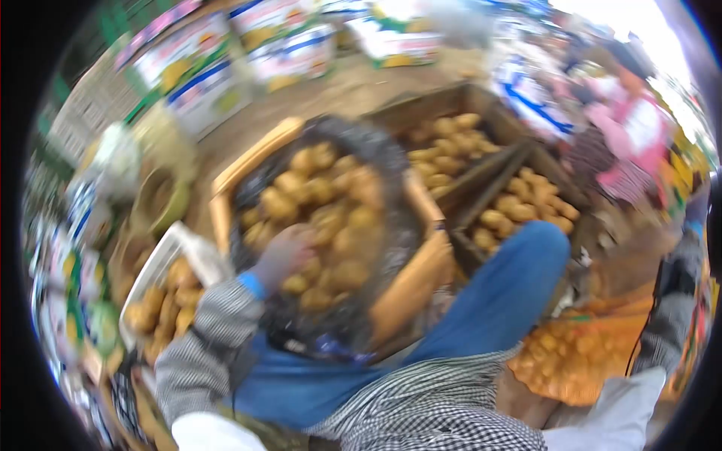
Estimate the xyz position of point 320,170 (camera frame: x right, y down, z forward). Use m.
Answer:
(-0.148, -0.150, 0.610)

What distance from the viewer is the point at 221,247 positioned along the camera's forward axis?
43.7cm

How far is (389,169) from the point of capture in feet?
1.750

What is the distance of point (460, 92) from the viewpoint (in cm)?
92.0

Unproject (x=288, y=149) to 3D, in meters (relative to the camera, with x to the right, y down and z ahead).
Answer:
(-0.222, -0.196, 0.548)

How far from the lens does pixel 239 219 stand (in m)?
0.494

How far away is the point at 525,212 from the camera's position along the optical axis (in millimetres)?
739

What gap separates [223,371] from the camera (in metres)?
0.216

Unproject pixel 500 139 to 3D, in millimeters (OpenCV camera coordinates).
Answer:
(598, -406, 927)

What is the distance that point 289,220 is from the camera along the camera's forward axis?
53.3 centimetres

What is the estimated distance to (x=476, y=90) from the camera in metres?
0.891

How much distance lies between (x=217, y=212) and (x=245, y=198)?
0.081 meters

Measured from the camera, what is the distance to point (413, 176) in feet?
1.657

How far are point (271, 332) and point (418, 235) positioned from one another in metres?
0.351
